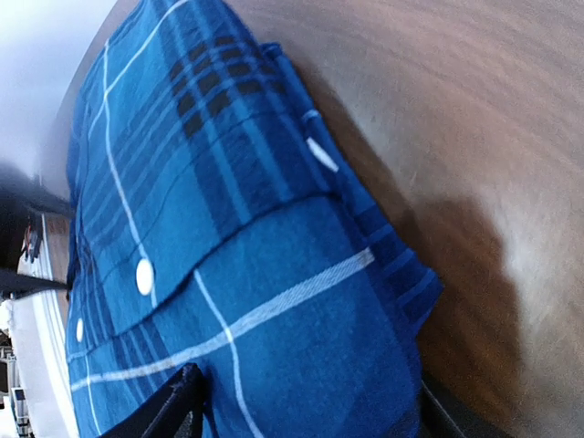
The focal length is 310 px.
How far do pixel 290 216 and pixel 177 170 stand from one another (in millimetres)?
46

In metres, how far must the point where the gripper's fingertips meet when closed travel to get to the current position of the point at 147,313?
0.061

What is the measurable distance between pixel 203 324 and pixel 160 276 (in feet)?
0.090

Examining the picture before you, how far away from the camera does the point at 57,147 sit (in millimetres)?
400

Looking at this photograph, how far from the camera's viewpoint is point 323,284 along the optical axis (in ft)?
0.230

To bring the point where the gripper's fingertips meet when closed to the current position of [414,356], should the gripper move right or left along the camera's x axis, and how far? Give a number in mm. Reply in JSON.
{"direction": "right", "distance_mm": 27}

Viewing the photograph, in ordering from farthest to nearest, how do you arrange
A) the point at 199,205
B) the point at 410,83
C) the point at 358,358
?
the point at 410,83 → the point at 199,205 → the point at 358,358

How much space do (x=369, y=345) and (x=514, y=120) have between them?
0.088 metres

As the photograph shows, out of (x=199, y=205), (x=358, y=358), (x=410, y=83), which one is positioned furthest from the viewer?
(x=410, y=83)

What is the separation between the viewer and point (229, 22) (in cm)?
10.5

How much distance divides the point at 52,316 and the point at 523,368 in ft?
1.521

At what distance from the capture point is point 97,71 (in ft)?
0.515

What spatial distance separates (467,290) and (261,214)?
6.9 cm

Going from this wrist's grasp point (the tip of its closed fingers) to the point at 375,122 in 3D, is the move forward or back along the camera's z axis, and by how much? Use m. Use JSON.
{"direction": "forward", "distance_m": 0.022}

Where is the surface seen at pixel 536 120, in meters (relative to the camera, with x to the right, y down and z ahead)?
(0.082, -0.033, 0.080)

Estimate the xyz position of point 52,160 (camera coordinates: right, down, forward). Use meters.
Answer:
(-0.416, -0.097, 0.408)

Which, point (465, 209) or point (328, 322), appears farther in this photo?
point (465, 209)

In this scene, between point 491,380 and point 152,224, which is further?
point 152,224

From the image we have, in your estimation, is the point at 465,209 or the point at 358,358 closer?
the point at 358,358

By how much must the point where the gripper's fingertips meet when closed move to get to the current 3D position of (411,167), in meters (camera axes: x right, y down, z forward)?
(0.039, -0.072, 0.012)

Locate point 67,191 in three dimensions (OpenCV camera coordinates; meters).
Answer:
(-0.285, -0.033, 0.313)

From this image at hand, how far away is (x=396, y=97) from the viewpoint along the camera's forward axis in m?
0.111

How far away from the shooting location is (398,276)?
3.32 inches

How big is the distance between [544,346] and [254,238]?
96 mm

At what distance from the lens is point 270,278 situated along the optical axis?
0.073m

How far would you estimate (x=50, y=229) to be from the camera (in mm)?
347

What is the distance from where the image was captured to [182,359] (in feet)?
0.297
